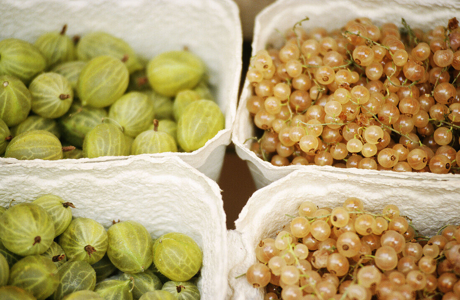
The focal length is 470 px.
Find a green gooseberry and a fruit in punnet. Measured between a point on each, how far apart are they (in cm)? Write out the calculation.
Green gooseberry: at (107, 48), depth ~ 18.9 cm
Fruit in punnet: at (35, 146), depth ~ 15.6 cm
Difference in the image plane ~ 4.3 cm
Depth difference = 18.9 - 15.6 = 3.3 cm
Total distance = sqrt(difference in the image plane**2 + depth difference**2) = sqrt(4.3**2 + 3.3**2) = 5.4 cm
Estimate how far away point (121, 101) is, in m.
0.177
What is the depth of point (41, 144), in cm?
15.7
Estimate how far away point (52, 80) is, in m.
0.169
